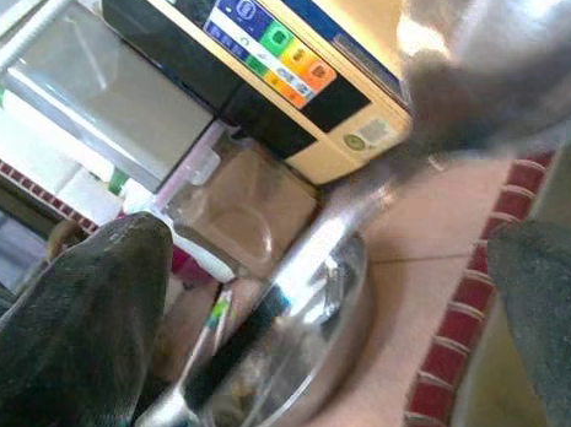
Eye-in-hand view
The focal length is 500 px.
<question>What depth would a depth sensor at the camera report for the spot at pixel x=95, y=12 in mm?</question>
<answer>482 mm</answer>
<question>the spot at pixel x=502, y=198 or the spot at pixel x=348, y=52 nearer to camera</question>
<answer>the spot at pixel x=502, y=198</answer>
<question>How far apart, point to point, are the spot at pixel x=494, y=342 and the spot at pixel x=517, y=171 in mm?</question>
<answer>100 mm</answer>
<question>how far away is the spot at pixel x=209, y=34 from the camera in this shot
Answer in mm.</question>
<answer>393 mm</answer>
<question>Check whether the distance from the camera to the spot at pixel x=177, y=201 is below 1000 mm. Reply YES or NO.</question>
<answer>YES</answer>
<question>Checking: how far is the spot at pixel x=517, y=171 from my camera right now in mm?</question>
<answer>268 mm</answer>
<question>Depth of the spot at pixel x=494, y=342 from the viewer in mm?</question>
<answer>230 mm</answer>
